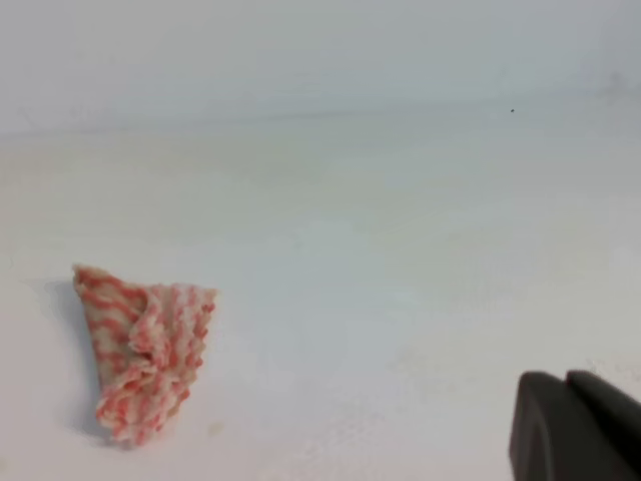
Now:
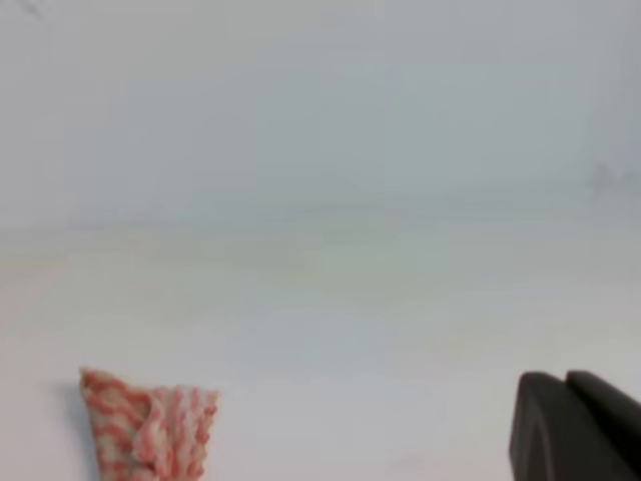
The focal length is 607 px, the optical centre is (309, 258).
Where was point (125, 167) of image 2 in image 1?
[115, 62]
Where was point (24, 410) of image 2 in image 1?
[18, 304]
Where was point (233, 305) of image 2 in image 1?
[230, 206]
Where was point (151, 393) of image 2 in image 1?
[148, 289]
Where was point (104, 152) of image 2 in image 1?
[92, 45]
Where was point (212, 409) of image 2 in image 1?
[210, 306]
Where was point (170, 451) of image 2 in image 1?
[168, 343]
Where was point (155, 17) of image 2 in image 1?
out of view
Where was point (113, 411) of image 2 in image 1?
[109, 305]
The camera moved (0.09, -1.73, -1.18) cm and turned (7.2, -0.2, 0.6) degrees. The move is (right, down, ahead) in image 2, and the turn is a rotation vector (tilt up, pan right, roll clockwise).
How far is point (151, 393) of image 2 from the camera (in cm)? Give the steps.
In image 1: (148, 289)
Lens distortion: small
Corrected for the turn = (148, 289) rotated by (-7.2, 0.2, -0.6) degrees = (149, 368)
Shift in y = 368 - 393 = -25 px
Pixels from centre = 368 - 258 = 110 px
Depth = (focal length * move down - pixels from centre * move ahead) / shift = (607 * (-1.73) - 110 * (-1.18)) / (-25) = (-1050.11 - (-129.8)) / (-25) = -920.31 / (-25) = 36.8 cm
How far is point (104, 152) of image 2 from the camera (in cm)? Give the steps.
In image 1: (92, 45)
Lens distortion: small
Corrected for the turn = (92, 45) rotated by (-7.2, 0.2, -0.6) degrees = (100, 130)
Shift in y = 130 - 152 = -22 px
Pixels from centre = 130 - 258 = -128 px
Depth = (focal length * move down - pixels from centre * move ahead) / shift = (607 * (-1.73) - (-128) * (-1.18)) / (-22) = (-1050.11 - 151.04) / (-22) = -1201.15 / (-22) = 54.6 cm
